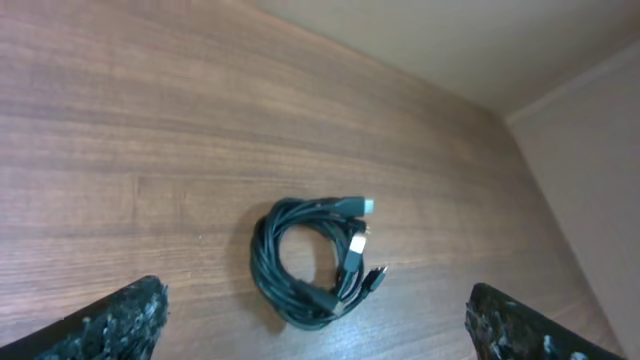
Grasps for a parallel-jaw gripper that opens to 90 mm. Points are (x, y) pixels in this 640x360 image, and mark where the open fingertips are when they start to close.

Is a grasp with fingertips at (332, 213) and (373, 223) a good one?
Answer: No

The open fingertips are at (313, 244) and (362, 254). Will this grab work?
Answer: Yes

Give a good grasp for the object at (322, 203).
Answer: [[323, 255], [369, 265]]

